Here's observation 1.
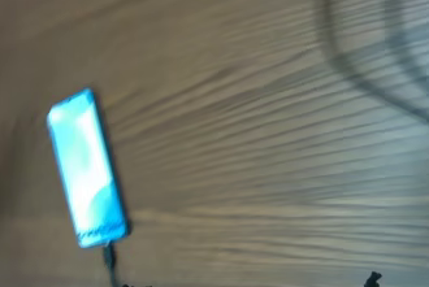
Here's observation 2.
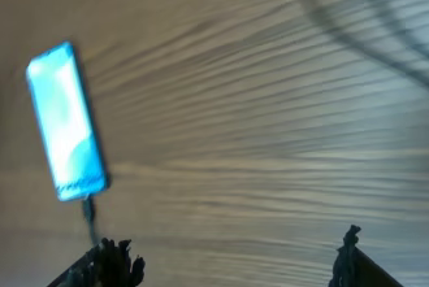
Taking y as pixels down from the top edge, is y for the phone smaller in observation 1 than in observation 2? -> No
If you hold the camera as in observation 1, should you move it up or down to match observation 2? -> Down
